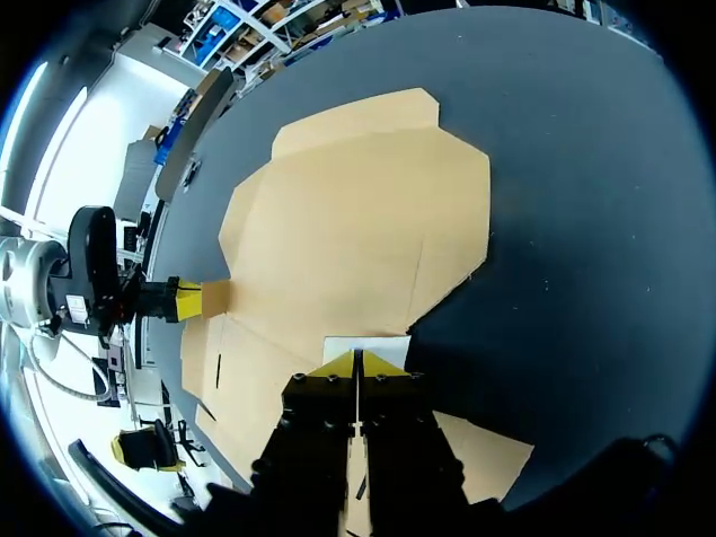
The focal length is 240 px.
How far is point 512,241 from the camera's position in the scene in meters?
0.105

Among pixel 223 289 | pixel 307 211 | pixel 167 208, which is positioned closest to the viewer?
pixel 307 211

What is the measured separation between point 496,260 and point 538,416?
0.288ft

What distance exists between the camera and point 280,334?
0.568 feet

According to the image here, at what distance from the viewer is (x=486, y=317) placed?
0.105 m

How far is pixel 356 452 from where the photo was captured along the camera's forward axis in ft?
0.390

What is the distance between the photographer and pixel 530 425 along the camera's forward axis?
0.251 ft

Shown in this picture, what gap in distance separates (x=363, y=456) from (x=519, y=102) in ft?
0.870

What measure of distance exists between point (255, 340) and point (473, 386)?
0.173 m

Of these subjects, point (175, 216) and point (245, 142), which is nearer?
point (245, 142)

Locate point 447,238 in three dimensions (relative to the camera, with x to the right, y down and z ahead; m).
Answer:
(0.048, -0.016, 0.121)

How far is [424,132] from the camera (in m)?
0.144

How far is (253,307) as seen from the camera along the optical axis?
0.197 meters

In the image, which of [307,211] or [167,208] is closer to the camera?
[307,211]

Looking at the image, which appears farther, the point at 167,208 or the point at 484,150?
the point at 167,208

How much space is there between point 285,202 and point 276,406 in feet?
0.579

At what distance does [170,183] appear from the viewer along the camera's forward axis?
1218 mm

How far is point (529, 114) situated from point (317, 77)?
283mm

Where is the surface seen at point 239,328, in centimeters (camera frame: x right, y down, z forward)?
(-11.4, 5.8, 20.5)

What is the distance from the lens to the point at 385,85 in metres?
0.179

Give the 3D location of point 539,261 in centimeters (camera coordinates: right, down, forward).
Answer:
(9.2, -0.4, 9.5)

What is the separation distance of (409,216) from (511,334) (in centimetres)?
8.7

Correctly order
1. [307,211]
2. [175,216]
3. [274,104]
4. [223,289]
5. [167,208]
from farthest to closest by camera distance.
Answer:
[167,208]
[175,216]
[274,104]
[223,289]
[307,211]
